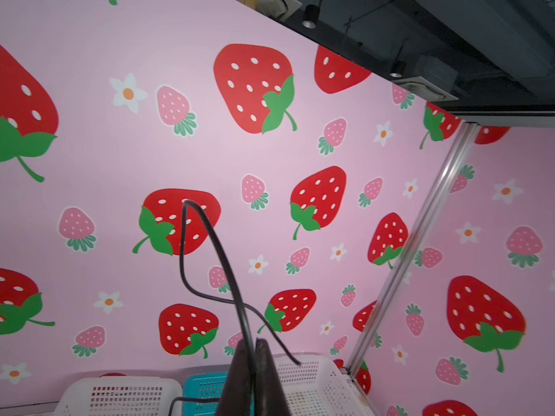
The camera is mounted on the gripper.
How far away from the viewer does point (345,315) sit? About 35.3 in.
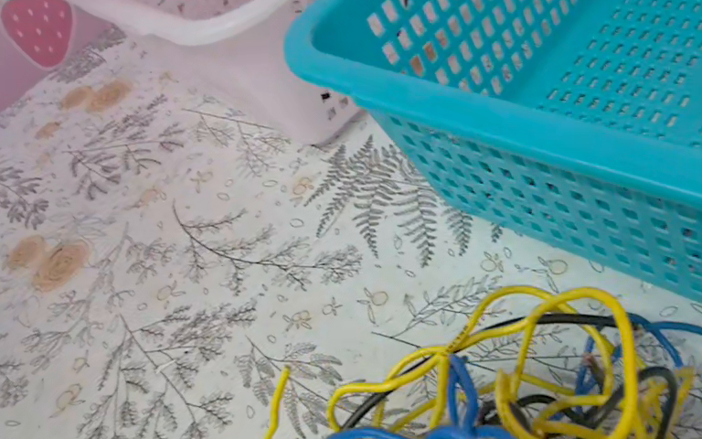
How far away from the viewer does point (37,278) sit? About 16.8 in.
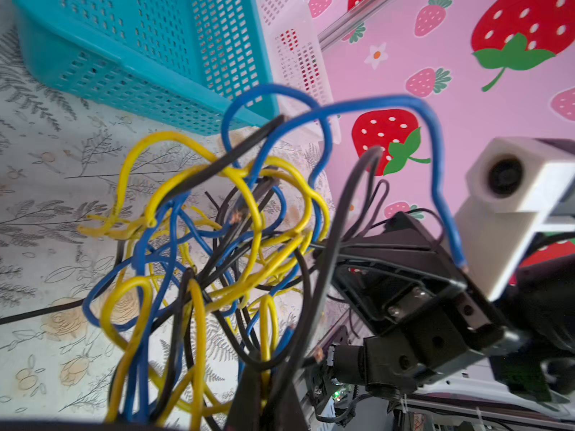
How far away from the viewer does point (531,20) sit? About 22.2 in.
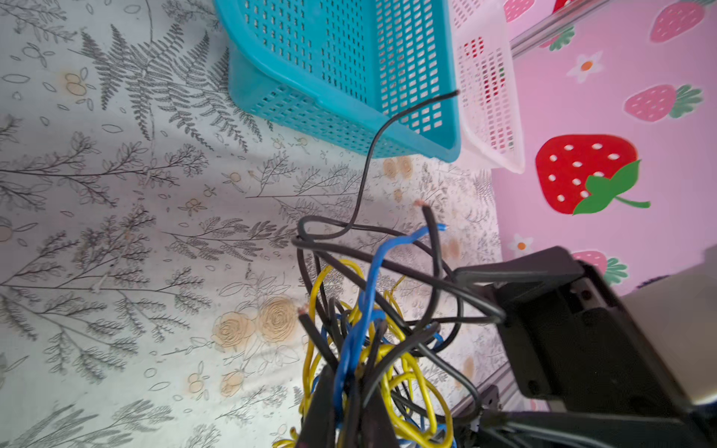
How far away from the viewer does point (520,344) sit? About 6.7 in.
